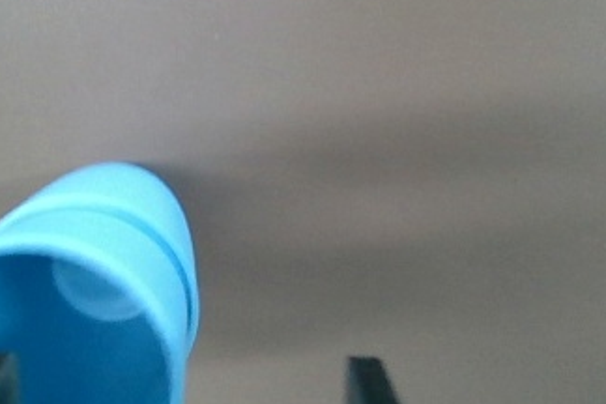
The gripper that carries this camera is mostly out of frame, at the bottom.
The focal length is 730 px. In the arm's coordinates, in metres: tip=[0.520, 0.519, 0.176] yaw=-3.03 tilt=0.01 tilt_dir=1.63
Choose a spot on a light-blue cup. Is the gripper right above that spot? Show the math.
Light-blue cup: pixel (77, 285)
Where the gripper would land: (208, 202)
Error right in the picture ≈ -0.059 m
Error up in the picture ≈ -0.031 m
Picture right, in the arm's axes = (cos(yaw), sin(yaw)) = (cos(-3.03), sin(-3.03)) = (-0.994, -0.111)
Picture up, in the arm's axes = (-sin(yaw), cos(yaw)) = (0.111, -0.994)
Move = error right × picture right + error up × picture up = -0.059 × (-0.994, -0.111) + (-0.031) × (0.111, -0.994) = (0.055, 0.037) m
Target = tip + move = (0.520, 0.519) + (0.055, 0.037) = (0.575, 0.556) m
Length of the move = √(0.055² + 0.037²) = 0.066 m
Lined up (within 0.02 m)? 0.066 ≥ 0.02, so no
